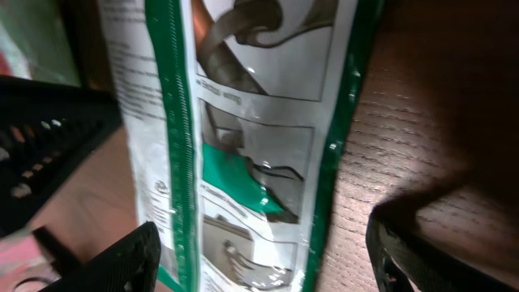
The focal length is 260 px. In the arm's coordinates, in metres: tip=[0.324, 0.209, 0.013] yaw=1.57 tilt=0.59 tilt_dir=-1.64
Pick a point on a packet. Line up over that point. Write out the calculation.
Packet: at (238, 104)
Where the gripper would land: (286, 210)
Offset right in the image: about -0.021 m
Offset up in the image: about 0.044 m
Image right, in the arm's axes = (cos(yaw), sin(yaw)) = (cos(1.57), sin(1.57)) = (0.001, 1.000)
Image up, in the arm's axes = (-sin(yaw), cos(yaw)) = (-1.000, 0.001)
Move = offset right * image right + offset up * image up = -0.021 * (0.001, 1.000) + 0.044 * (-1.000, 0.001) = (-0.044, -0.021) m
Target = tip + move = (0.324, 0.209) + (-0.044, -0.021) = (0.280, 0.188) m
Distance to move = sqrt((-0.044)^2 + (-0.021)^2) = 0.049 m
Lined up before the move (within 0.02 m)? 0.049 >= 0.02, so no
